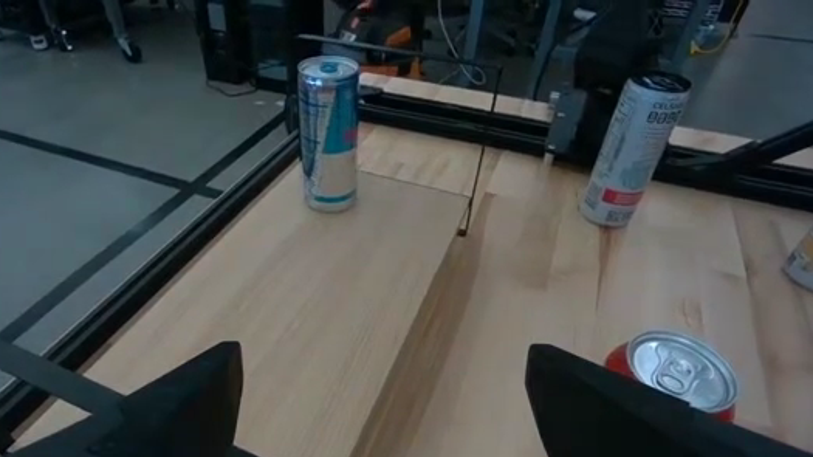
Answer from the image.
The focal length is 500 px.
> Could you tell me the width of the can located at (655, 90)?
5.7 centimeters
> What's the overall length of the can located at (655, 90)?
16.0 centimeters
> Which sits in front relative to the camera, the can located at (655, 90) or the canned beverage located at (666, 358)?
the canned beverage
